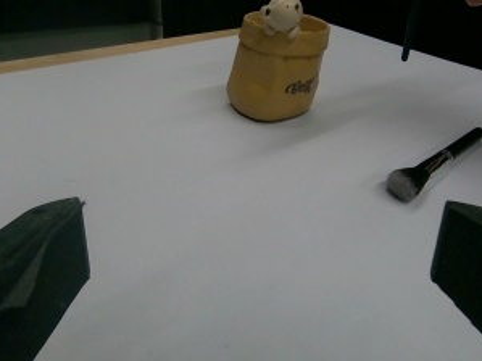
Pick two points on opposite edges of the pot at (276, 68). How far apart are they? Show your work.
Real span ≈ 7.3 cm
Edges: (238, 50), (319, 71)
Span in the image = sqrt((319 - 238)^2 + (71 - 50)^2) = 84 px
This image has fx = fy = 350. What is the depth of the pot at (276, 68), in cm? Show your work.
Distance = focal length * real span / span in the image = 350 * 7.3 / 84 = 30.4 cm
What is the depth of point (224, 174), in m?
0.251
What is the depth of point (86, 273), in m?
0.084
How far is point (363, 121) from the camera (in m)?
0.338
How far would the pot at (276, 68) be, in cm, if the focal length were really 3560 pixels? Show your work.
Distance = focal length * real span / span in the image = 3560 * 7.3 / 84 = 309.4 cm
